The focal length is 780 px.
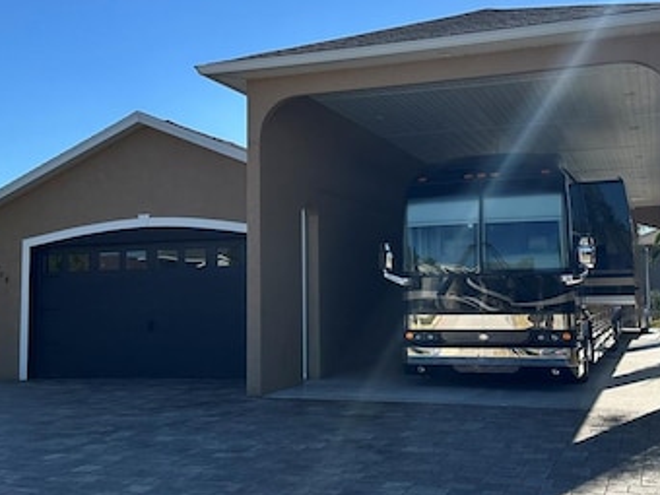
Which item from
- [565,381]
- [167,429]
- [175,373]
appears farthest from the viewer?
[175,373]

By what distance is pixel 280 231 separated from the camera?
11482 mm

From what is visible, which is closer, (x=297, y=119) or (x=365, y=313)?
(x=297, y=119)

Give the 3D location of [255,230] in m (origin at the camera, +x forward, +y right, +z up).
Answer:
(10.87, -1.02, 0.25)

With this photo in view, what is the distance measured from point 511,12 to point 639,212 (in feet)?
53.5

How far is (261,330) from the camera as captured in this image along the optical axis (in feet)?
35.8

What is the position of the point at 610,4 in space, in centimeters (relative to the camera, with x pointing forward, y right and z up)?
(975, 359, 311)

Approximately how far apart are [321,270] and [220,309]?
2032 millimetres

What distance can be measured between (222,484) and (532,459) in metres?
2.76

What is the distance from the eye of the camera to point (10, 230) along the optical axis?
14.6 m

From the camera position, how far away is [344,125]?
13.8 m

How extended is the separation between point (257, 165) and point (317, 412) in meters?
3.47

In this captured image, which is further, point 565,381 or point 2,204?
point 2,204

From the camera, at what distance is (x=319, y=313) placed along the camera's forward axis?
1265cm

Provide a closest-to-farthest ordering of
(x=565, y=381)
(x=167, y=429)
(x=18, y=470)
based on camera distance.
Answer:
(x=18, y=470), (x=167, y=429), (x=565, y=381)

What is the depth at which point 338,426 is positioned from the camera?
8914 mm

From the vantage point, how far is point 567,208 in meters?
10.7

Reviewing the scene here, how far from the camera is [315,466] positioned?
23.2 feet

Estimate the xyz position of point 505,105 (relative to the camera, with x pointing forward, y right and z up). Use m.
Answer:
(12.81, 2.92, 2.36)

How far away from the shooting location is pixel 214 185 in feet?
41.7

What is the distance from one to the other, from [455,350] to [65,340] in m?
7.51

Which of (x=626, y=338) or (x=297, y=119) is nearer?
(x=297, y=119)

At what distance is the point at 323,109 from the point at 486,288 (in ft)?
13.7
